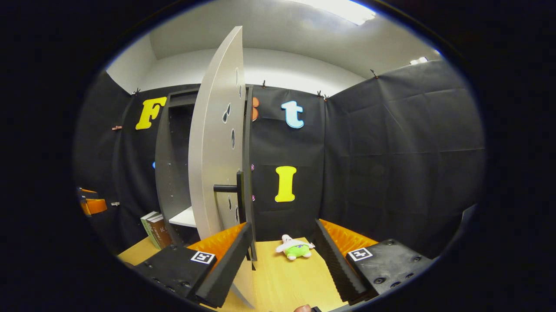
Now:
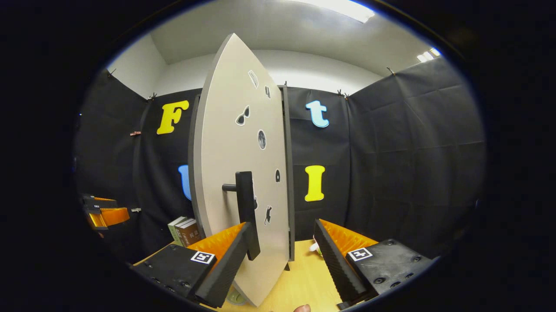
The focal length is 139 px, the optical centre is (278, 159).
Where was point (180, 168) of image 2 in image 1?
[153, 163]
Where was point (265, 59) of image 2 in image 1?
[247, 57]
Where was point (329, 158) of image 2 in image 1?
[302, 160]
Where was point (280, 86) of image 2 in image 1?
[247, 86]
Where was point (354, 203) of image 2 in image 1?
[327, 206]
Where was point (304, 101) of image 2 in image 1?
[280, 101]
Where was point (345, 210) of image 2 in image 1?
[318, 213]
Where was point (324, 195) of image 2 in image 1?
[295, 197]
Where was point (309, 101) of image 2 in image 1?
[285, 101]
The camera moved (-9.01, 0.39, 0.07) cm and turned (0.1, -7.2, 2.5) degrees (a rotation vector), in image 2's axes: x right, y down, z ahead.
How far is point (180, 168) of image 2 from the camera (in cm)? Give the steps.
In image 1: (153, 163)
Lens distortion: too large to triangulate
Depth: about 72.1 cm
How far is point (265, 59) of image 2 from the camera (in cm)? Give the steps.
In image 1: (247, 57)
Lens distortion: too large to triangulate
Depth: about 111.8 cm
